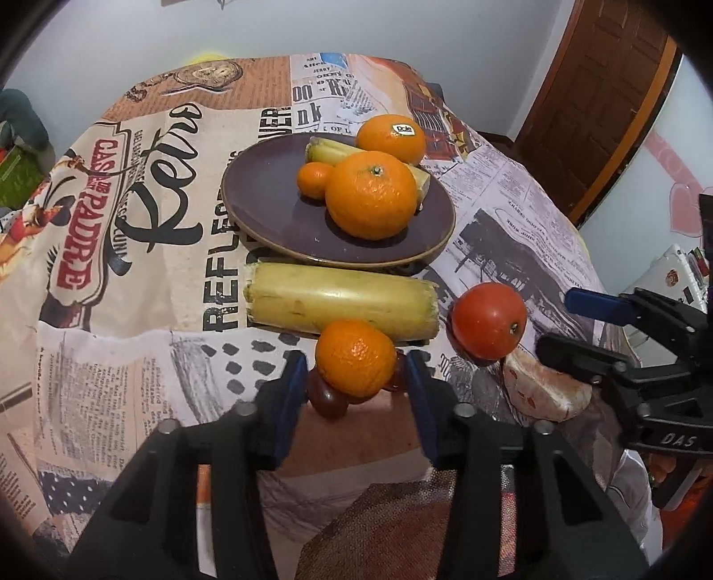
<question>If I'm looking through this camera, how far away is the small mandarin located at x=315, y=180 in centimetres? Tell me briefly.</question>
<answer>Somewhere near 19.3 cm.</answer>
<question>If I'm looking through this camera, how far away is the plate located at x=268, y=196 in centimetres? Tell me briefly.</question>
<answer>Somewhere near 20.1 cm.</answer>
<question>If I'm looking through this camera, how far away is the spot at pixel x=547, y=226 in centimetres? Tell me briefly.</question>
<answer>Somewhere near 26.8 cm.</answer>
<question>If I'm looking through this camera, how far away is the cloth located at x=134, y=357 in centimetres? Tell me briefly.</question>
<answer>Somewhere near 12.1 cm.</answer>
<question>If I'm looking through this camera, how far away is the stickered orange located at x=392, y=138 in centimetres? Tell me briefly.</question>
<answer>Somewhere near 21.4 cm.</answer>
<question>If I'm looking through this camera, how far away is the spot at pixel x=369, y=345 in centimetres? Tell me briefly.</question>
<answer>Somewhere near 11.1 cm.</answer>
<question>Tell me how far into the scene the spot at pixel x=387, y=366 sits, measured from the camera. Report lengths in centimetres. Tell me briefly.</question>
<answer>11.2 cm.</answer>
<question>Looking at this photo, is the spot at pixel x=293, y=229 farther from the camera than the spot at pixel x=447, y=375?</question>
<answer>yes</answer>
